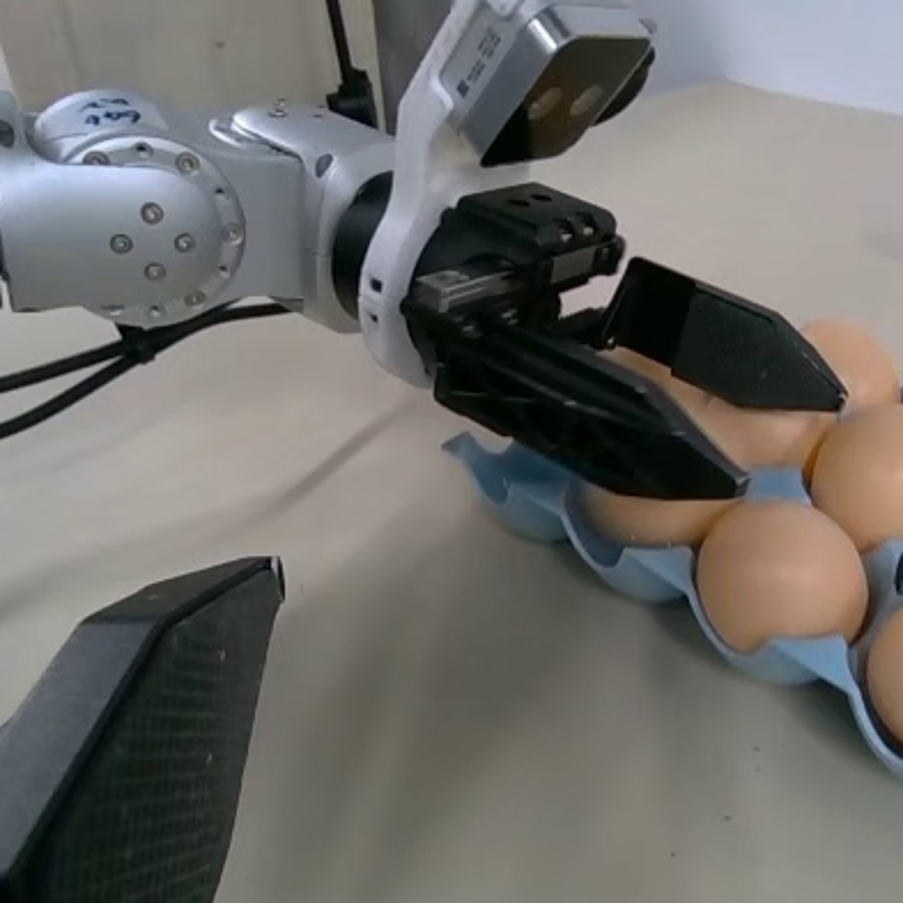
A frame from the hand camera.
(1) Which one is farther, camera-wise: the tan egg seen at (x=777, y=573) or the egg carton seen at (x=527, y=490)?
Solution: The egg carton
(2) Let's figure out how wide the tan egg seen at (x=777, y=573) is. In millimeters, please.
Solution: Roughly 41 millimeters
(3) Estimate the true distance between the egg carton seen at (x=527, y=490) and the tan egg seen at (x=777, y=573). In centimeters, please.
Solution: Roughly 8.4 centimeters
